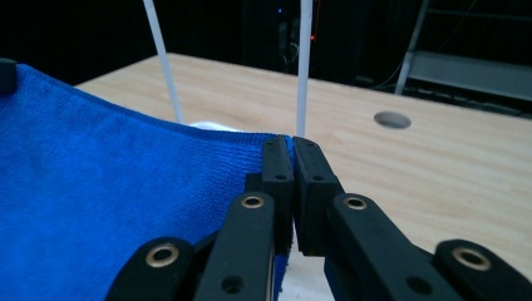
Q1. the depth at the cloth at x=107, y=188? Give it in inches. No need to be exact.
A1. About 7 in from the camera.

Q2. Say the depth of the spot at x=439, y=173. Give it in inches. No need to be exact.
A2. That's 12 in.

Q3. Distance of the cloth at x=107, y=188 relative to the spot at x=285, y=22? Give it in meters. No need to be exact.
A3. Straight line: 1.78 m.

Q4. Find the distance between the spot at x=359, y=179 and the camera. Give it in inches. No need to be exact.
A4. The depth is 11 in.

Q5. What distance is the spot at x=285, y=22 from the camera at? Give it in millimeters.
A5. It's 1734 mm away.

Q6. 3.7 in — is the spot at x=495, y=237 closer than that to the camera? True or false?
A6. False.

